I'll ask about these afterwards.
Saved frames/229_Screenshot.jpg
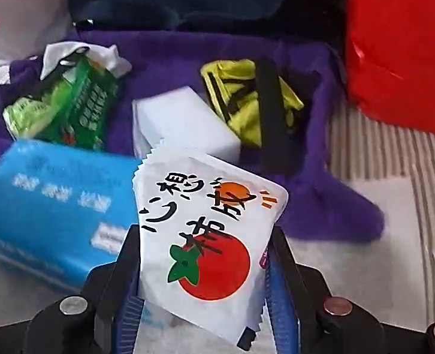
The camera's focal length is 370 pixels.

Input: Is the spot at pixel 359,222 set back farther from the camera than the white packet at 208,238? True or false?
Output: True
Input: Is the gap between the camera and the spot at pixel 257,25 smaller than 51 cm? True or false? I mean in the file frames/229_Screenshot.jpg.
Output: True
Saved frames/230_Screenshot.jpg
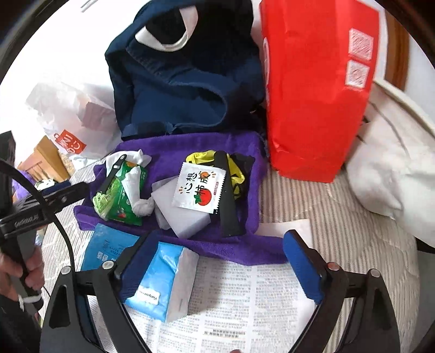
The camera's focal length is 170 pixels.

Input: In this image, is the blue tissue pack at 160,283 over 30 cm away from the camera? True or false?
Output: False
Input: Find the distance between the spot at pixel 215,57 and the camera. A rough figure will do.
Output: Relative to the camera, the spot at pixel 215,57 sits at a depth of 25 cm.
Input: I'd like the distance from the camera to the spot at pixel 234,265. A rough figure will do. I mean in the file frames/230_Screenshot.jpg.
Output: In camera coordinates, the spot at pixel 234,265 has a depth of 19 cm.
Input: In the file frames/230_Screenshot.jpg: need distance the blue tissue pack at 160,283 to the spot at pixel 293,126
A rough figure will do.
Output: The direct distance between the blue tissue pack at 160,283 and the spot at pixel 293,126 works out to 23 cm.
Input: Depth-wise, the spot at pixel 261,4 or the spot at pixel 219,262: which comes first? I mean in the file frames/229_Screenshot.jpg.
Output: Measured from the camera, the closer of the spot at pixel 261,4 and the spot at pixel 219,262 is the spot at pixel 219,262.
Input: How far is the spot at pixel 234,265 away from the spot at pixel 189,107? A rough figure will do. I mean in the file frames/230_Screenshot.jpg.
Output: In the real scene, the spot at pixel 234,265 and the spot at pixel 189,107 are separated by 32 cm, point to point.
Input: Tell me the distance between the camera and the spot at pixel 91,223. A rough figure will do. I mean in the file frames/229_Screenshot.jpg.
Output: By my estimate, the spot at pixel 91,223 is 19 cm from the camera.
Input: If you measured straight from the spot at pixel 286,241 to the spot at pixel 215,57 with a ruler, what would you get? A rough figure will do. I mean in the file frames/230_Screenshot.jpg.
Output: From the spot at pixel 286,241 to the spot at pixel 215,57 it is 32 cm.
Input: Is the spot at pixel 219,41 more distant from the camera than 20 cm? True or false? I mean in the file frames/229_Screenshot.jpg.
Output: True
